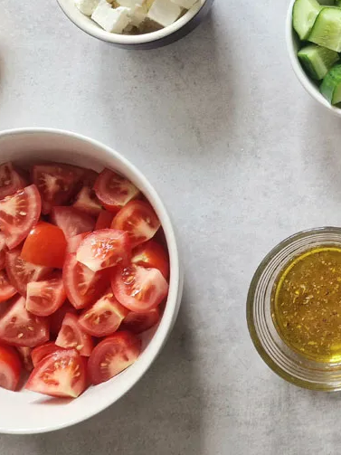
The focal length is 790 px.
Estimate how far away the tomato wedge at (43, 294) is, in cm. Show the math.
Endpoints: (25, 297), (66, 297)
Actual size ≈ 2.6 cm
Size in pixels = 66 - 25 = 41 px
Distance from the camera = focal length · actual size / size in pixels = 790 · 2.6 / 41 = 50.1 cm
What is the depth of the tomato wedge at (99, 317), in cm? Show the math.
Endpoints: (84, 332), (120, 303)
Actual size ≈ 2.9 cm
Size in pixels = √((120 - 84)² + (332 - 303)²) = 46 px
Distance from the camera = focal length · actual size / size in pixels = 790 · 2.9 / 46 = 49.8 cm
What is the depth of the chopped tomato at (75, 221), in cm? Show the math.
Endpoints: (52, 210), (93, 229)
Actual size ≈ 3.0 cm
Size in pixels = √((93 - 52)² + (229 - 210)²) = 45 px
Distance from the camera = focal length · actual size / size in pixels = 790 · 3.0 / 45 = 52.7 cm
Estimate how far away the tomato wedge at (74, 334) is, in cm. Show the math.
Endpoints: (58, 331), (93, 345)
Actual size ≈ 2.4 cm
Size in pixels = √((93 - 58)² + (345 - 331)²) = 38 px
Distance from the camera = focal length · actual size / size in pixels = 790 · 2.4 / 38 = 49.9 cm
